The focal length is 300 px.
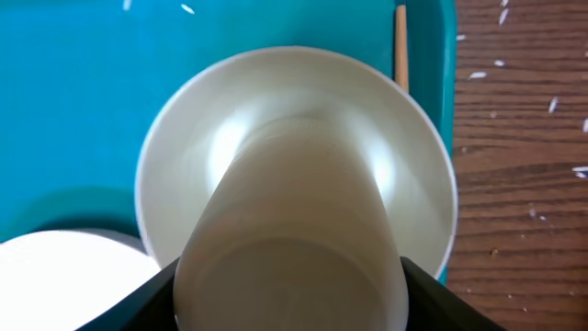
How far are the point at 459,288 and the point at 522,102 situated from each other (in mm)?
100

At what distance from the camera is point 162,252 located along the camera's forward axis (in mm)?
114

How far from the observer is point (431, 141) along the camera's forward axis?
98 millimetres

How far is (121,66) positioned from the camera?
153mm

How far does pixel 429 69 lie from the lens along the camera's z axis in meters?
0.128

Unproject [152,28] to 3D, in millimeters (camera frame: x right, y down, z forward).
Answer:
(-69, -67, 146)

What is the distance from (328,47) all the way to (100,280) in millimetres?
188

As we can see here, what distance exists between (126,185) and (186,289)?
0.123m

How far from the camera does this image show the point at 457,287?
0.161 m

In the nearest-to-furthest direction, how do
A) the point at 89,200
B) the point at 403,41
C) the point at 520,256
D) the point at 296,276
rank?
1. the point at 296,276
2. the point at 403,41
3. the point at 520,256
4. the point at 89,200

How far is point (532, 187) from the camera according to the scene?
5.72 inches

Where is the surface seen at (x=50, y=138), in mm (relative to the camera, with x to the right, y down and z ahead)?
(-137, -15, 167)

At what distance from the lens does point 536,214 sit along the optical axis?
0.148 m

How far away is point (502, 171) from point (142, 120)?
0.185 m

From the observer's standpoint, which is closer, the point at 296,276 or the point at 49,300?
the point at 296,276

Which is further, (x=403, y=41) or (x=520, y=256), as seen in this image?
(x=520, y=256)

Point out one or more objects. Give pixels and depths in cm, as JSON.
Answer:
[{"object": "bowl", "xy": [184, 157], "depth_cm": 10.9}, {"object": "cup", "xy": [289, 229], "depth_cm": 6.4}]

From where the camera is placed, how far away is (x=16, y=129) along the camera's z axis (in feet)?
0.552
